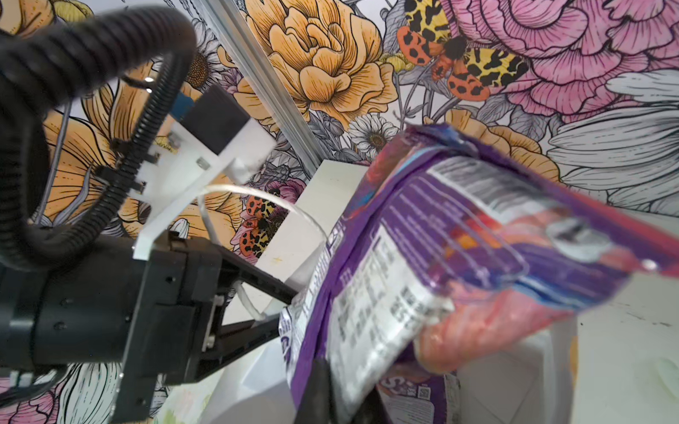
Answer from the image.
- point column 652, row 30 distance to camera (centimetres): 23.0
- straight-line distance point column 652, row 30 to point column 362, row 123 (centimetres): 35.2
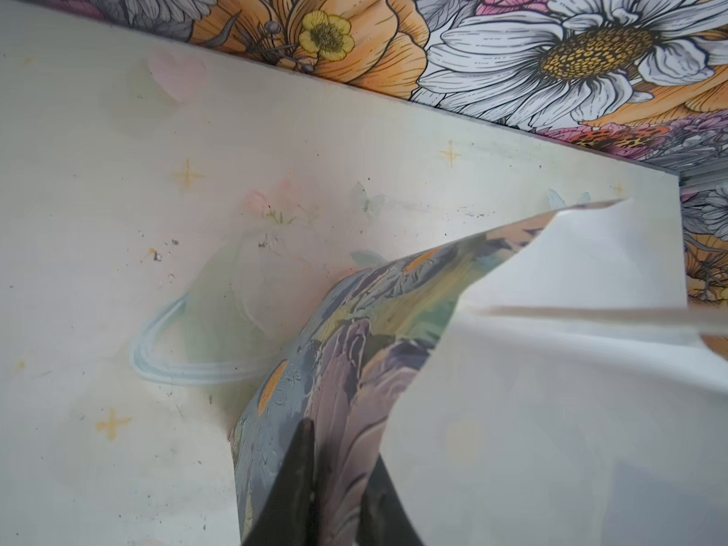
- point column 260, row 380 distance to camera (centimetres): 29.9
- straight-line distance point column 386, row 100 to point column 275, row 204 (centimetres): 18.7
